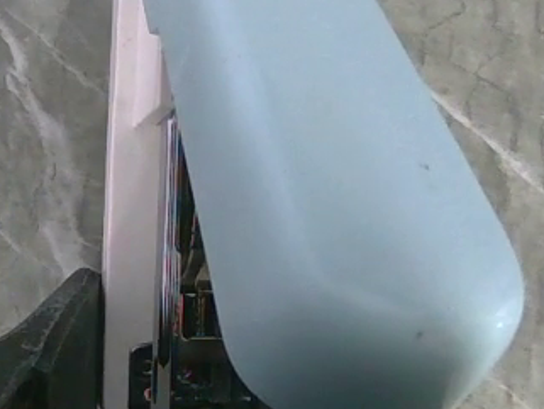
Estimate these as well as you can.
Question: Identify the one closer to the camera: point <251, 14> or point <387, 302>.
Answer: Point <387, 302> is in front.

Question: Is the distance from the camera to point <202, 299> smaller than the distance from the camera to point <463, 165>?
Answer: nope

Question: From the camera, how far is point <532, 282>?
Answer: It's roughly 165 mm from the lens.

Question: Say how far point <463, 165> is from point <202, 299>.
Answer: Close to 63 mm.

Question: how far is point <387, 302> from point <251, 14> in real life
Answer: They're about 43 mm apart.

